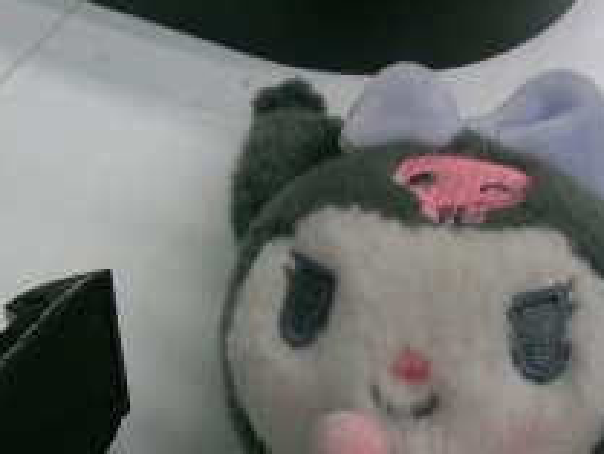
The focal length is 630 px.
| excess range of point <195, 102> relative to the plush toy seen at <440, 357> | 9.1 cm |
| viewer distance to point <212, 357> | 12.3 cm |
| d(the plush toy seen at <440, 357>, point <212, 357>) | 6.4 cm |
| depth order point <385, 1> vs point <556, 189> - farther | point <385, 1> |
| point <218, 53> rearward offset from point <507, 333> | 10.1 cm |
| distance camera to point <157, 212> | 14.2 cm |
